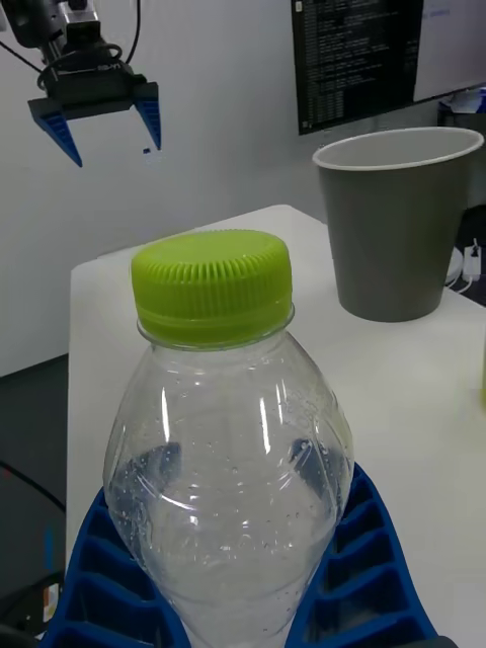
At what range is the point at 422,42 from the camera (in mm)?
1612

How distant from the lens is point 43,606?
0.85 meters

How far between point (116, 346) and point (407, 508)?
48.8cm

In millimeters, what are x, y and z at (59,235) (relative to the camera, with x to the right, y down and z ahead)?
(-781, -401, 1724)

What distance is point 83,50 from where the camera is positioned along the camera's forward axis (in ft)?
1.67

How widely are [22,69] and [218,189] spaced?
2.892 feet

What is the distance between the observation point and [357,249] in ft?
1.76

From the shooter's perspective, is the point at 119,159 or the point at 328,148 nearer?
the point at 328,148

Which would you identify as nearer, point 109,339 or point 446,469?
point 446,469

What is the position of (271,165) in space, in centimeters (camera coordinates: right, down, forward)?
(16.4, -79.8, 195.7)

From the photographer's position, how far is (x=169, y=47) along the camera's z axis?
5.072ft

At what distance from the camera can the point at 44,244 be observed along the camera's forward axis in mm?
1717

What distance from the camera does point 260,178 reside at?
1969 millimetres

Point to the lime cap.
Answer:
[212,273]

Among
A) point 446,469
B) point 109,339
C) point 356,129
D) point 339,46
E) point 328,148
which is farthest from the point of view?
point 356,129

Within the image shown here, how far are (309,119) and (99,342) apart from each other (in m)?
1.35

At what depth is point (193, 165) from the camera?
181.0cm

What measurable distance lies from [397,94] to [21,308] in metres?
1.90
